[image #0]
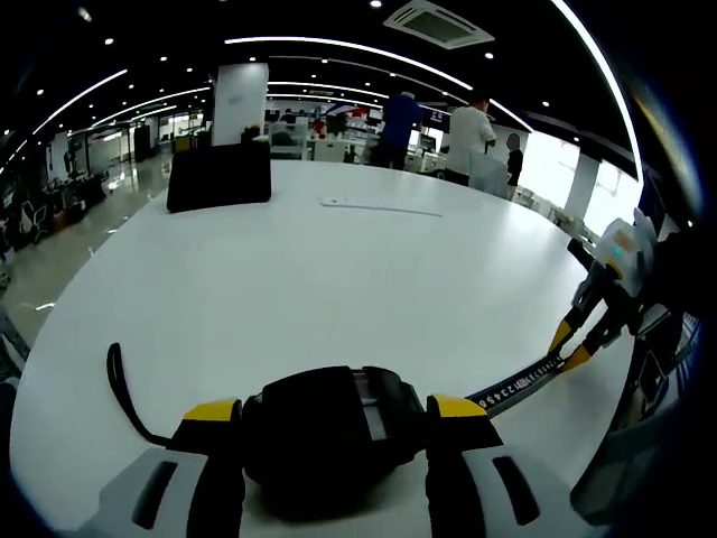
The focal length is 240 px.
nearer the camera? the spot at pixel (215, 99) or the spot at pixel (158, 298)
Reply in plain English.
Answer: The spot at pixel (158, 298) is closer.
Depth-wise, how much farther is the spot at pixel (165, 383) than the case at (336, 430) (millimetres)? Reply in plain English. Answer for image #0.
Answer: Something like 67 mm.
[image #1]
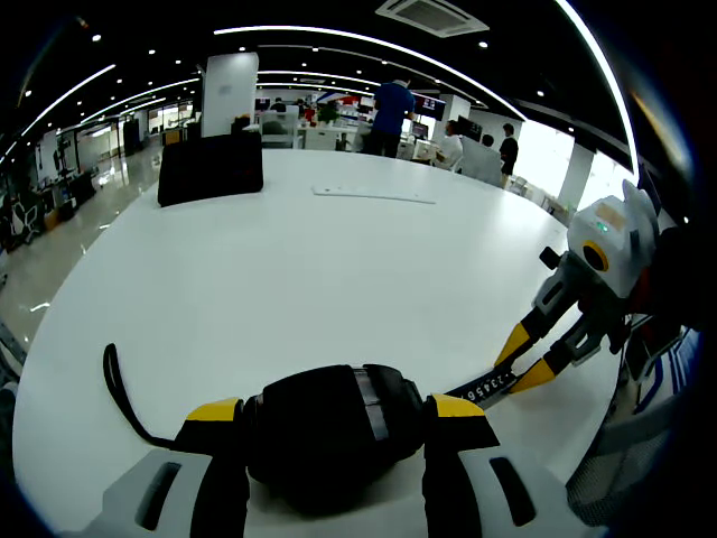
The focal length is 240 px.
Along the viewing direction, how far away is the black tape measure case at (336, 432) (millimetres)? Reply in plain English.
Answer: The black tape measure case at (336, 432) sits about 65 mm away.
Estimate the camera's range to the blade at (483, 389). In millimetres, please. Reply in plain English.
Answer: About 164 mm from the camera.
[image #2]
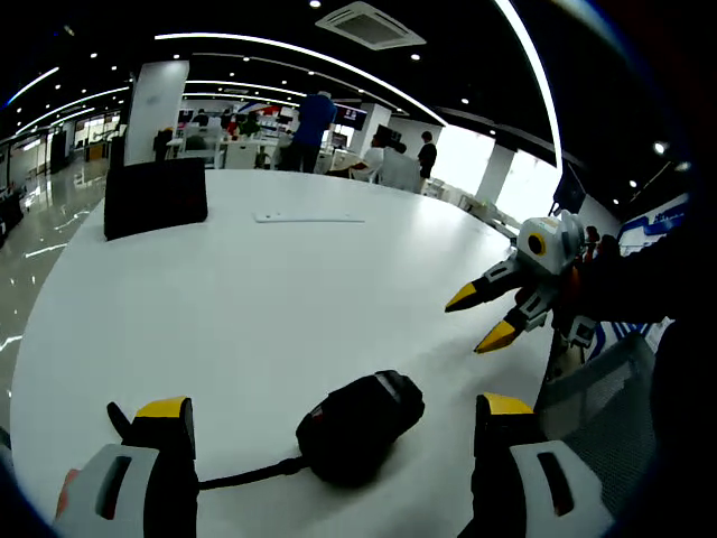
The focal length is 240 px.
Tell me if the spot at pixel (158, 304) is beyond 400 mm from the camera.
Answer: No.
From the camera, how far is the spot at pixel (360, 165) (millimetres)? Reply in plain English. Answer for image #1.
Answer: I'd say 711 mm.
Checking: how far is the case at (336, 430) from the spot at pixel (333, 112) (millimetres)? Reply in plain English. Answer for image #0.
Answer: About 6847 mm, straight-line.
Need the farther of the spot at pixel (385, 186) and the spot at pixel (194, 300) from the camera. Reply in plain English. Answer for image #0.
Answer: The spot at pixel (385, 186) is more distant.
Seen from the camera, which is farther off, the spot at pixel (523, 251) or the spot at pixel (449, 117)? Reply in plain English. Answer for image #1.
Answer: The spot at pixel (449, 117).
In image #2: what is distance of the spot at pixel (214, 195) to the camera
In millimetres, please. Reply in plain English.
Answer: It's roughly 533 mm from the lens.
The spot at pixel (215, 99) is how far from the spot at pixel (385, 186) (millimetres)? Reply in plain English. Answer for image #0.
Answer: Roughly 5068 mm.
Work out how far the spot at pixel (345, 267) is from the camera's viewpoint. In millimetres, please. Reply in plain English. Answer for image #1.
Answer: Close to 270 mm.
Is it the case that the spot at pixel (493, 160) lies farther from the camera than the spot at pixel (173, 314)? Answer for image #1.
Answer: Yes.
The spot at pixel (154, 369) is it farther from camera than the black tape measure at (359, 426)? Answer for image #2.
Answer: Yes.
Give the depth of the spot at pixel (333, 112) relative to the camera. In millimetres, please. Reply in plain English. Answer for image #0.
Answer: The depth is 5145 mm.
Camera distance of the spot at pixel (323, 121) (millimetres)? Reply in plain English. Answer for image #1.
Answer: It's 2842 mm away.
